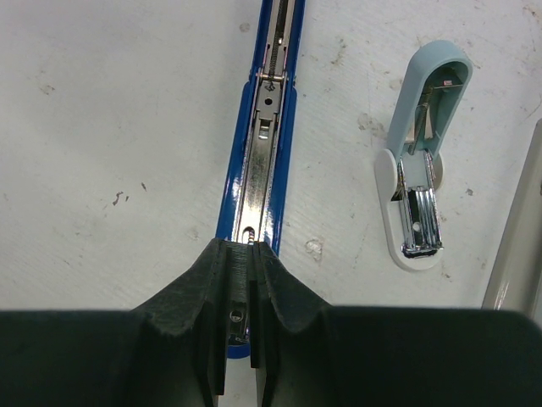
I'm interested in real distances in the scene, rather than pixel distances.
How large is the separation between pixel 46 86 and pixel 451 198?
25.0 centimetres

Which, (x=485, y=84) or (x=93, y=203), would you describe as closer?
(x=93, y=203)

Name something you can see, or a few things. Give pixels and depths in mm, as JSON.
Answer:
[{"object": "small pale blue stapler", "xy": [419, 170], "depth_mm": 196}]

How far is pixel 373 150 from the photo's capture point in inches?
8.61

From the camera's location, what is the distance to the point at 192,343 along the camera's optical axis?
2.12 inches

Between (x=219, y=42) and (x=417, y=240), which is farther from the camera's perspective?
(x=219, y=42)

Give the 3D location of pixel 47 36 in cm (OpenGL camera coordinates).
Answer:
(-14.1, 10.5, -22.1)

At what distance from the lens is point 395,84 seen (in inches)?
8.95

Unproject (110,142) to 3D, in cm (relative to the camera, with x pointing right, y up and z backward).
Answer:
(-9.5, 3.6, -21.0)

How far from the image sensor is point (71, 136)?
0.209m

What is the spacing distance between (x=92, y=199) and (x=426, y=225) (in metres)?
0.183

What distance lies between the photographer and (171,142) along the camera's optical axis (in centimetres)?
21.2

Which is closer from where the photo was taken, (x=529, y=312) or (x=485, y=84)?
(x=529, y=312)

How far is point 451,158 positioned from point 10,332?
232mm

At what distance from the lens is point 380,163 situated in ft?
0.681

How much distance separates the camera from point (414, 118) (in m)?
0.176

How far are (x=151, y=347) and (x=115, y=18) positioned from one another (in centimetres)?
24.3

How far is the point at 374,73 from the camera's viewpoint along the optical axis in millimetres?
228
